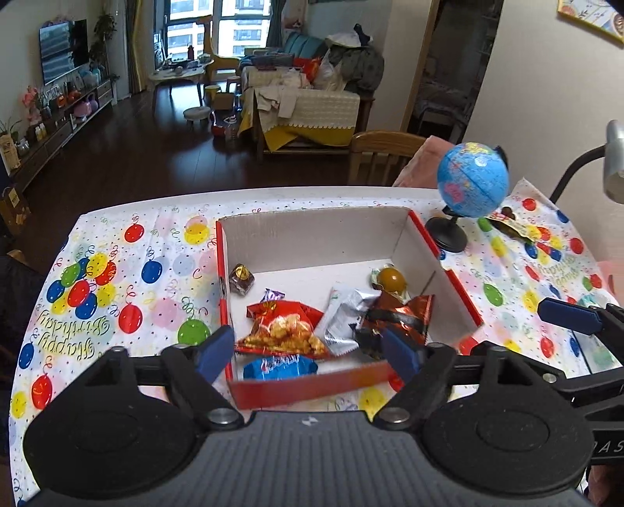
I'd like to know the distance between the small chocolate at pixel (242, 275) and the red crisp bag at pixel (283, 325). Round it. Answer in a sentence. Answer: The Euclidean distance from the small chocolate at pixel (242, 275) to the red crisp bag at pixel (283, 325) measures 12 centimetres.
Depth to the blue pack at pixel (279, 366), please. Round it. Answer in a sentence. Answer: From the viewpoint of this photo, the blue pack at pixel (279, 366) is 28 centimetres away.
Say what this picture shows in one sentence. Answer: The picture shows a gripper in front of an open box of wrapped snacks on a colourful tablecloth, with a living room in the background.
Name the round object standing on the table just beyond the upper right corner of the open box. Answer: A small globe
From where the camera stands, is the wooden chair at pixel (380, 156) or the orange jelly cup at pixel (391, 278) closer? Answer in a sentence. Answer: Weighing the wooden chair at pixel (380, 156) against the orange jelly cup at pixel (391, 278) for camera distance, the nearer is the orange jelly cup.
How far are the blue pack at pixel (279, 366) and the copper foil pack at pixel (402, 312) from each other? Round it. Answer in a sentence. Answer: From the blue pack at pixel (279, 366) to the copper foil pack at pixel (402, 312) it is 16 centimetres.
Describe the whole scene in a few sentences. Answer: A table with a balloon-patterned cloth holds an open box of packaged snacks, with a small globe and a lamp nearby. Dark gripper parts fill the bottom of the view. Behind the table is a living room with a dark wooden floor, a television on a long cabinet and bright windows.
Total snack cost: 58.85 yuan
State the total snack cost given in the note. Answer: 58.85 yuan
